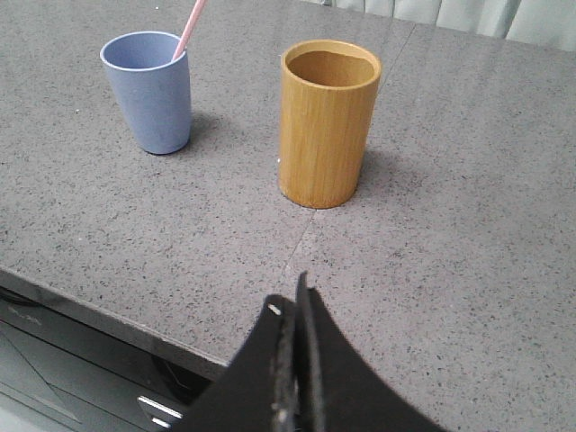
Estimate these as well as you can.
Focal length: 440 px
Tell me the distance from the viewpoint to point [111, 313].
It's roughly 342 millimeters from the lens.
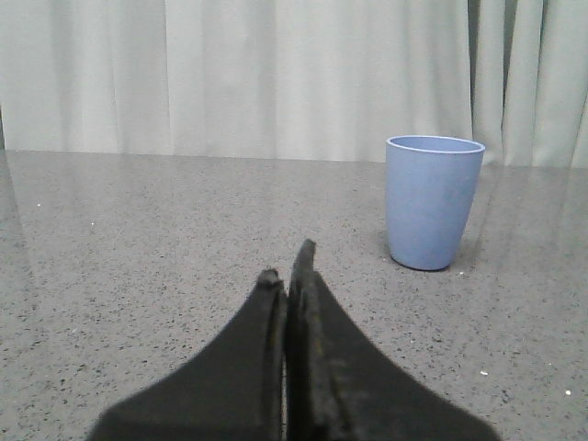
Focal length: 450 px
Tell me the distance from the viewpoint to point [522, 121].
It's roughly 777 millimeters from the lens.
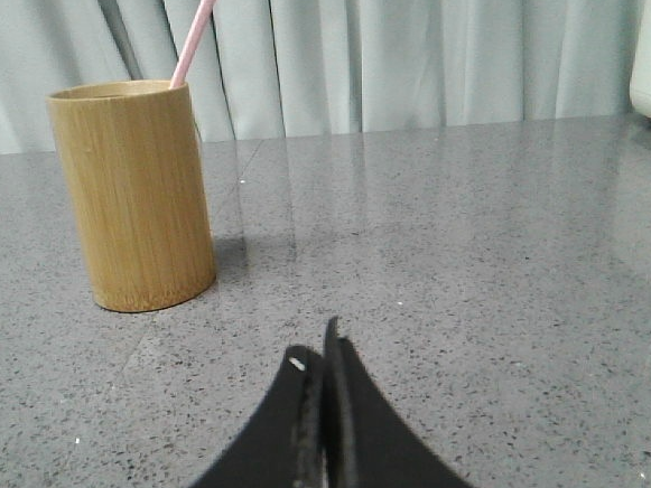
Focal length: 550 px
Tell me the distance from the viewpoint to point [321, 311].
It's roughly 327 millimeters from the lens.
